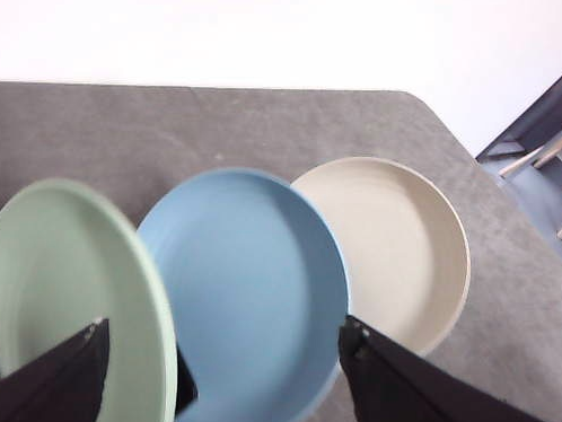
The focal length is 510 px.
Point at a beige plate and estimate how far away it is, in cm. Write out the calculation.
Position in the image: (396, 229)
Opposite edges: (356, 158), (440, 341)
Apparent size = √((440 - 356)² + (341 - 158)²) = 201 px
Physical size ≈ 18.6 cm
Depth = focal length · physical size / apparent size = 510 · 18.6 / 201 = 47.2 cm
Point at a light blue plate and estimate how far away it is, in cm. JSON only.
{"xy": [246, 255], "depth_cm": 41.0}
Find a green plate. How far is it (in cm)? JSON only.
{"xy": [63, 263], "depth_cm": 33.5}
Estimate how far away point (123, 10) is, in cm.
58.1
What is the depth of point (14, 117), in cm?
56.0
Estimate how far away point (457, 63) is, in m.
1.005
